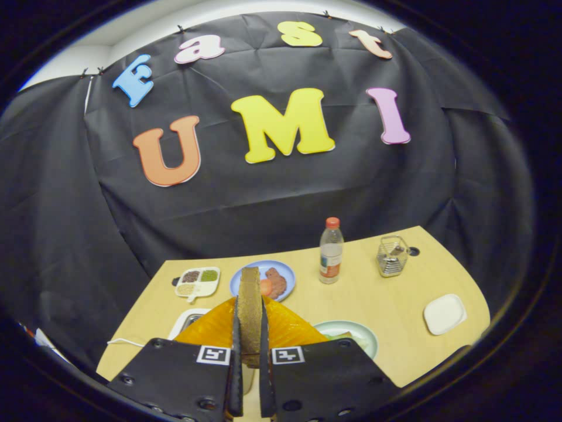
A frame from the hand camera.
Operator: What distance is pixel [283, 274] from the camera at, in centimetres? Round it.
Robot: Approx. 59 centimetres
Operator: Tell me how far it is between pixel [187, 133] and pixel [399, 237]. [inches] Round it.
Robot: Approx. 39 inches
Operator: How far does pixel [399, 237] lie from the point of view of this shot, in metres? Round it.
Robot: Approx. 0.66 metres
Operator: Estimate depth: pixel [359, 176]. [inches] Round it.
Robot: Approx. 30 inches
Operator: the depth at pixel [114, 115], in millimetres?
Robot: Approx. 525 millimetres
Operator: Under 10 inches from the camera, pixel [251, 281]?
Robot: Yes
